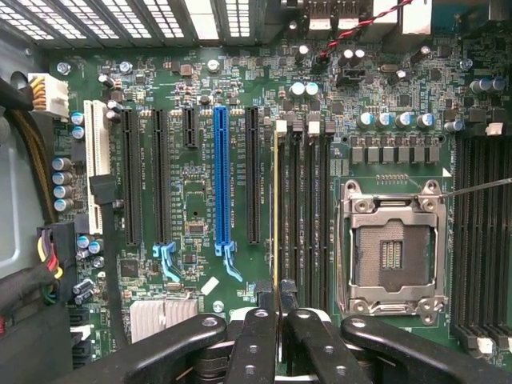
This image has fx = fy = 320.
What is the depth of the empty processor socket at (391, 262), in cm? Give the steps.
Real size ≈ 8.3 cm
Edge pixels: (391, 315), (392, 195)
Size in the image = sqrt((392 - 391)^2 + (315 - 195)^2) = 120 px
Distance from the camera = focal length * real size / size in the image = 320 * 8.3 / 120 = 22.1 cm
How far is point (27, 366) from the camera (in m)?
0.162
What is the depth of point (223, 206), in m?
0.210
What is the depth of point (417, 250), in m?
0.217
